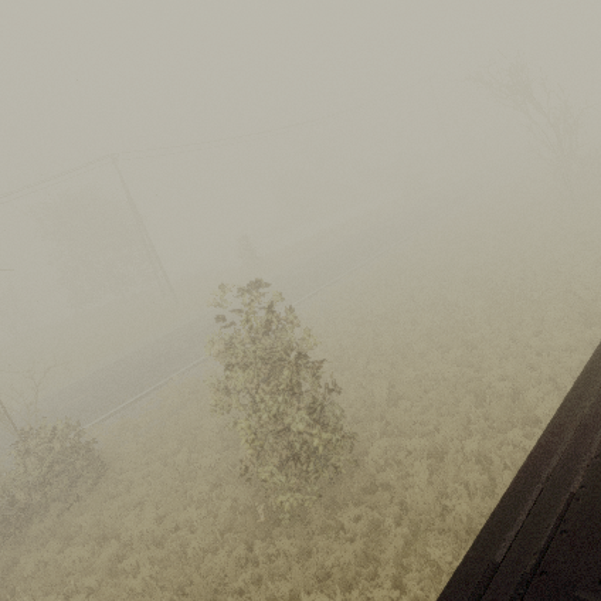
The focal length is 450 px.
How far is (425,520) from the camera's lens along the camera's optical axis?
1039cm

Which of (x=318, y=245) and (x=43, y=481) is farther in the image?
(x=318, y=245)

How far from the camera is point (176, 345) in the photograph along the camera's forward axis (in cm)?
2676

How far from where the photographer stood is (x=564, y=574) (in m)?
2.84

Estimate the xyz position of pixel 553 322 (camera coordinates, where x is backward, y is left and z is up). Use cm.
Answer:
(-1547, -900, -74)

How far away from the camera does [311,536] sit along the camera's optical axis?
11308 mm

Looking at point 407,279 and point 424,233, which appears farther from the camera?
point 424,233

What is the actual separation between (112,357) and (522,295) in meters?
23.9

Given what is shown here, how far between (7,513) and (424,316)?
15382 millimetres

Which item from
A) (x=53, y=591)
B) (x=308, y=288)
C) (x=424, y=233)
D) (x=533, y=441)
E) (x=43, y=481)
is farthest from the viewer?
(x=424, y=233)

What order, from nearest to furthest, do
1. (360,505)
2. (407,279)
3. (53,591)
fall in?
(360,505) → (53,591) → (407,279)

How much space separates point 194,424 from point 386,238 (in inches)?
821

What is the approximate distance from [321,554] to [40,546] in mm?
9204

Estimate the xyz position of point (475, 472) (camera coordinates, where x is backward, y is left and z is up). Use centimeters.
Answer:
(-1078, -415, -398)

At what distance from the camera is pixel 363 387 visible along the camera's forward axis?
54.2ft

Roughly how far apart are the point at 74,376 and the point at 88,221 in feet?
57.8

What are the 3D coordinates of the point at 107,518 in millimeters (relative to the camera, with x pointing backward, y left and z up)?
(-13998, 5320, -5978)

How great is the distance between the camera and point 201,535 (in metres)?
12.3

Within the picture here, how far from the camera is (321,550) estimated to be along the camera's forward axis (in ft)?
35.2

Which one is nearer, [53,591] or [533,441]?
[533,441]
